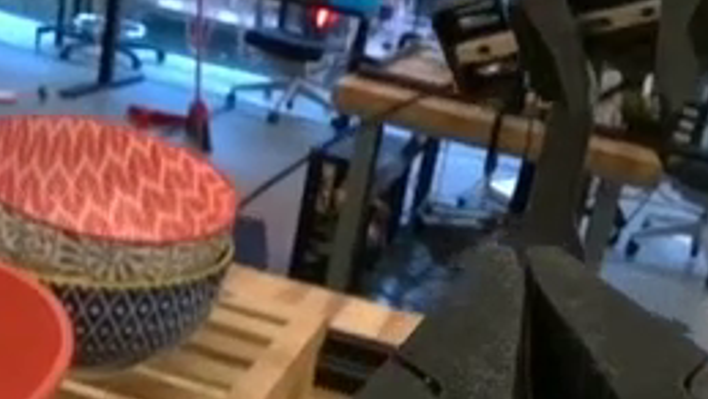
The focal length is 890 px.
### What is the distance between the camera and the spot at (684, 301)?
128.6 inches

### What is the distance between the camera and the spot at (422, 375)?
2.8 inches

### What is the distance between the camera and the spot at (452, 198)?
130.8 inches

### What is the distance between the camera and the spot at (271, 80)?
171.8 inches

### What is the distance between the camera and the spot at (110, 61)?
173.4 inches

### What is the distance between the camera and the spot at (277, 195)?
136.2 inches

